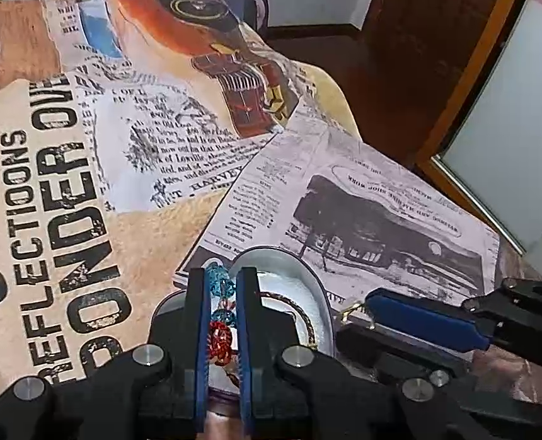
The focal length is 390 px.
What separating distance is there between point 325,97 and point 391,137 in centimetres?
114.0

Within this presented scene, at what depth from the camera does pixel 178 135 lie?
335mm

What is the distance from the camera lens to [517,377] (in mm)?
226

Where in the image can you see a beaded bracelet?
(220,323)

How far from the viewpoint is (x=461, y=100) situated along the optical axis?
110.6cm

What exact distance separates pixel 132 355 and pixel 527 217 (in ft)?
4.247

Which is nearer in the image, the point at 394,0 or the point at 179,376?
the point at 179,376

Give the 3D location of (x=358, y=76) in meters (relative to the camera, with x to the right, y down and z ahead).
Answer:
(0.459, -0.717, 1.850)

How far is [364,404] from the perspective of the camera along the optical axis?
0.071m

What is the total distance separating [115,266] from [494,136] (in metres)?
1.215

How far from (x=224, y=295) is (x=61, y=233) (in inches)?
6.88

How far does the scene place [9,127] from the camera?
0.261 metres

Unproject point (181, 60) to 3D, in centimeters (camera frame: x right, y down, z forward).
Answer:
(-12.9, -23.4, 52.7)

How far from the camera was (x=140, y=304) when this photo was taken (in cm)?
22.8

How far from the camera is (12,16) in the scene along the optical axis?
49.5 cm

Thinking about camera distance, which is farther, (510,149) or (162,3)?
(510,149)

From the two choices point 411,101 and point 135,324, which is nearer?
point 135,324

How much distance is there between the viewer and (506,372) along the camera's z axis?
22.7 cm
